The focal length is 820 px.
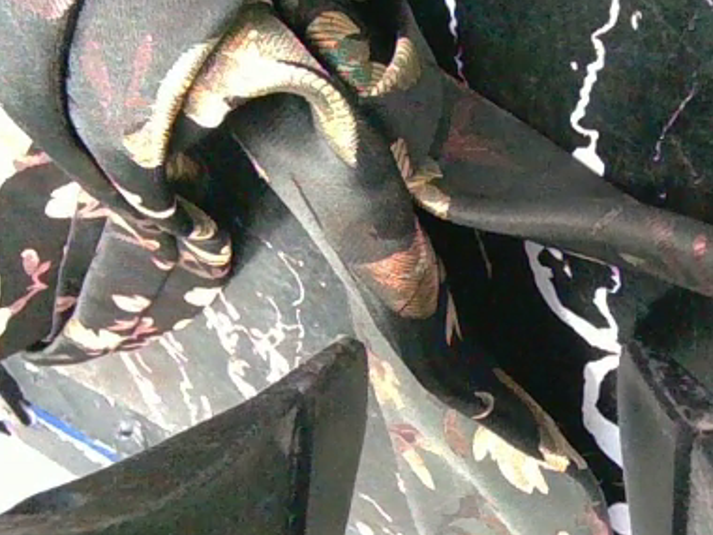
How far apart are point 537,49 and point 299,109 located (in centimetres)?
3.7

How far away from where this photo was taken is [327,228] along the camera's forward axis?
13.3 cm

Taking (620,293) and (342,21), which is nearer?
(342,21)

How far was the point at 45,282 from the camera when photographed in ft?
0.856

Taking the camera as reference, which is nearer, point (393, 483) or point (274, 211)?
point (274, 211)

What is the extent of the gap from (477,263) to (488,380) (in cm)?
2.4

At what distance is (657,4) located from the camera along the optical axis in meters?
0.104

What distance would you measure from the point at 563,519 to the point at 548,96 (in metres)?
0.100

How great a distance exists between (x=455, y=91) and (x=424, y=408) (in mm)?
73

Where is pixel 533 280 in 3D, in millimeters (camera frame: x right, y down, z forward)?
(34, 3, 154)

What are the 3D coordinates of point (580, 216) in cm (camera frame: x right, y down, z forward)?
(3.5, -0.8, 12.4)

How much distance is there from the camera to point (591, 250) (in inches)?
4.96

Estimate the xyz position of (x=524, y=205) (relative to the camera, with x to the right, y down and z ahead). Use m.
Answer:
(0.027, -0.010, 0.127)

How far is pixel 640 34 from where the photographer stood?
10.8cm

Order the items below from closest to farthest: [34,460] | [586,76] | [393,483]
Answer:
[586,76] → [393,483] → [34,460]

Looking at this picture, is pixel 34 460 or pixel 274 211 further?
pixel 34 460

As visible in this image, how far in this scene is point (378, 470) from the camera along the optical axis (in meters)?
0.254

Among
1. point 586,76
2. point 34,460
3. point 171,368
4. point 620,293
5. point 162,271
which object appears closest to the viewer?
point 586,76

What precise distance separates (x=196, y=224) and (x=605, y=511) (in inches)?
4.41

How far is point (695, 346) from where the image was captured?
136mm

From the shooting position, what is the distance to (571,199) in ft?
0.409

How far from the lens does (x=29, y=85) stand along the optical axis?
0.441 feet

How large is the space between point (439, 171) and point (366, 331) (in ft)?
0.155
